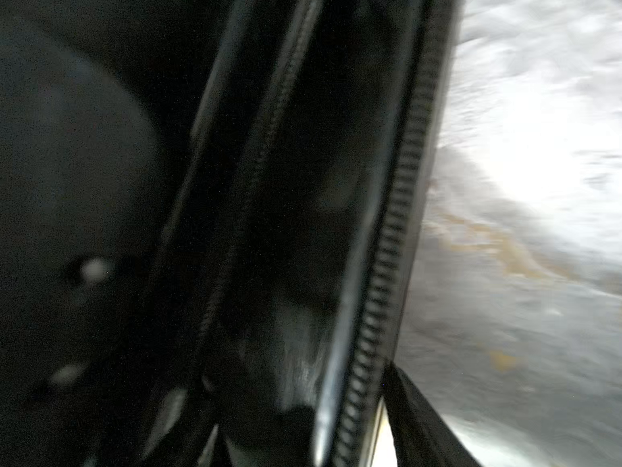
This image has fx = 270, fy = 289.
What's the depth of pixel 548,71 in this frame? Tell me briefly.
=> Pixel 548,71 lies at roughly 12.6 centimetres from the camera.
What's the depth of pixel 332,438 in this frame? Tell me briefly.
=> Pixel 332,438 lies at roughly 8.3 centimetres from the camera.
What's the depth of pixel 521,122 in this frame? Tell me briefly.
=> Pixel 521,122 lies at roughly 12.7 centimetres from the camera.
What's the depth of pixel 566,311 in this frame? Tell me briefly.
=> Pixel 566,311 lies at roughly 10.8 centimetres from the camera.
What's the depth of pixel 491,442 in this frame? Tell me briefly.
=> Pixel 491,442 lies at roughly 11.1 centimetres from the camera.
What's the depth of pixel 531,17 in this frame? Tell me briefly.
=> Pixel 531,17 lies at roughly 13.3 centimetres from the camera.
